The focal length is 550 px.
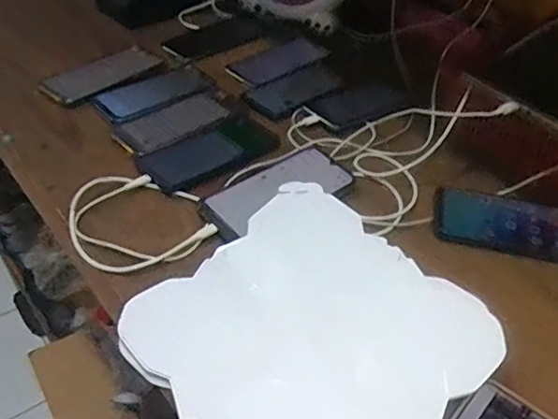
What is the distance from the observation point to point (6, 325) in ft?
4.96

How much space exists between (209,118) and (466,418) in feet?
1.55

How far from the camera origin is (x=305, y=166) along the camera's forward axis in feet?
2.08

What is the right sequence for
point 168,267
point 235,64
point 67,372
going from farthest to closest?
point 67,372 > point 235,64 > point 168,267

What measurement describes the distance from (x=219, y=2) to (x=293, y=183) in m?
0.52

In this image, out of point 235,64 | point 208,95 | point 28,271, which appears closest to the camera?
point 208,95

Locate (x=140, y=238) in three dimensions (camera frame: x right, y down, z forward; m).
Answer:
(-0.147, 0.030, 0.587)

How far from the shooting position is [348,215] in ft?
1.81

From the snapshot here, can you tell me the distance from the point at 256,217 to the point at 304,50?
16.43 inches

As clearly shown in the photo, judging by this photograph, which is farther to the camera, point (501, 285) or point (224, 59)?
point (224, 59)

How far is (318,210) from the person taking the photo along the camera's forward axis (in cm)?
55.5

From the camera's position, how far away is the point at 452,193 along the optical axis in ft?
2.00

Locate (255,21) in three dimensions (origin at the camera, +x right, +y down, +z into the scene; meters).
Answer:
(-0.041, -0.324, 0.948)

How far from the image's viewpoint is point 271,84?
807 millimetres

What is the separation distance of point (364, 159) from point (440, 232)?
13.9 cm

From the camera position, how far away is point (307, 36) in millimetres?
901

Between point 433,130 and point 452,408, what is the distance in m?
0.36

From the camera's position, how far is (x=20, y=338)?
156.8 centimetres

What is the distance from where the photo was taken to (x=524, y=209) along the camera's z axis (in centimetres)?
61.0

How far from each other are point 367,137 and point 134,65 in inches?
15.54

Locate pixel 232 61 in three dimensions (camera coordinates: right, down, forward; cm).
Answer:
(-7.1, -22.8, 84.9)

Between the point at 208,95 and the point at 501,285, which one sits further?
the point at 208,95
